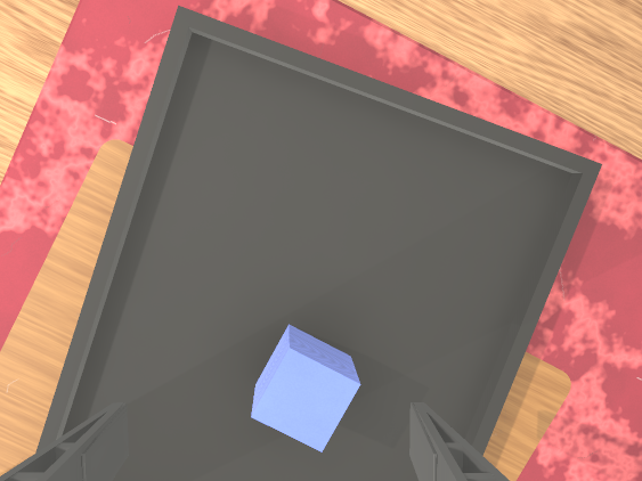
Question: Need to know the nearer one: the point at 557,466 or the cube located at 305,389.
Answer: cube located at 305,389

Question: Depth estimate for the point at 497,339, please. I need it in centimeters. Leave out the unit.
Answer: 28.1

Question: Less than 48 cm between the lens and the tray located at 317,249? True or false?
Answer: True

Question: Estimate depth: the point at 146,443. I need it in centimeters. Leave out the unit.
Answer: 27.6

